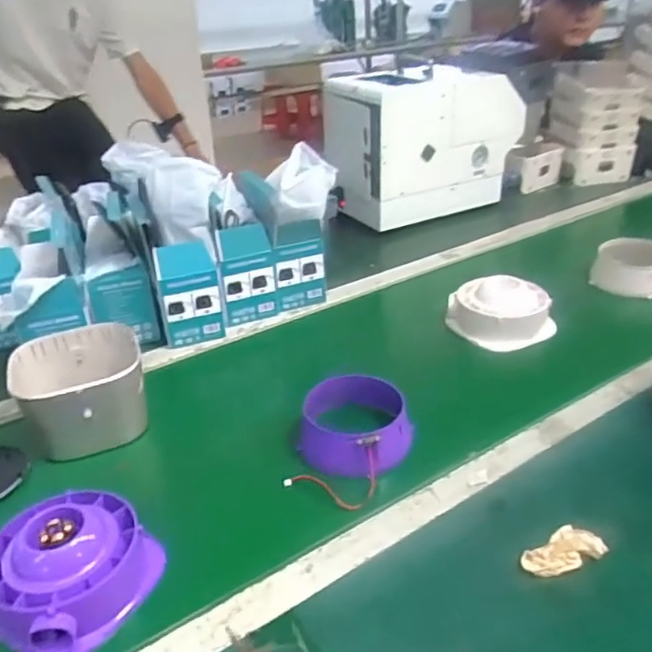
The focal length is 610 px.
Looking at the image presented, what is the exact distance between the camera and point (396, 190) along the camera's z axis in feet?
4.08

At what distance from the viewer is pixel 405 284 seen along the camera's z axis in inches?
50.53

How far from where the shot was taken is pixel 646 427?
2.303ft

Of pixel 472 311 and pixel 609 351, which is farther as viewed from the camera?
pixel 609 351

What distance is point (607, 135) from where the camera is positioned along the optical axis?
1410 millimetres

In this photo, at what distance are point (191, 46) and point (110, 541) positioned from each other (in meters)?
2.44

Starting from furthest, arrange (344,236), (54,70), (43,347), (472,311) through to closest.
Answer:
1. (54,70)
2. (344,236)
3. (472,311)
4. (43,347)

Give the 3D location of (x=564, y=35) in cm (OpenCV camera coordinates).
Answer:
(66.3, -80.9, 170.3)

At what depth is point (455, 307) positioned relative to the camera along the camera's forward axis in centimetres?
93.0

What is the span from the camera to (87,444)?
0.71 metres

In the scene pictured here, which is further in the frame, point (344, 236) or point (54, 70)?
point (54, 70)

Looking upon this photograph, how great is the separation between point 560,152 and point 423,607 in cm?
123.7

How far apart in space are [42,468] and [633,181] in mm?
1436

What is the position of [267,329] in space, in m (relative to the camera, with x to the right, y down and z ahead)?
(-0.090, 0.006, 0.943)

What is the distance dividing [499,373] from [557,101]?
717mm

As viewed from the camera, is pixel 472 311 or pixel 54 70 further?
pixel 54 70

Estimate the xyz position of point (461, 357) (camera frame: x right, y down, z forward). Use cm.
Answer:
(28.1, 6.6, 126.5)

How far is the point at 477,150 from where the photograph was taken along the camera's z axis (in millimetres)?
1275

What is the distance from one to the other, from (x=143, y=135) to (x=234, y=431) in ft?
4.74

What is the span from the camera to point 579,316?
1085 mm

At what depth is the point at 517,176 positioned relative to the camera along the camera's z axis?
1.42 metres

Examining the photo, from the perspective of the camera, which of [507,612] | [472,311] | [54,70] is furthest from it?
[54,70]

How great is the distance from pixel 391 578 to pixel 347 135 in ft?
2.87
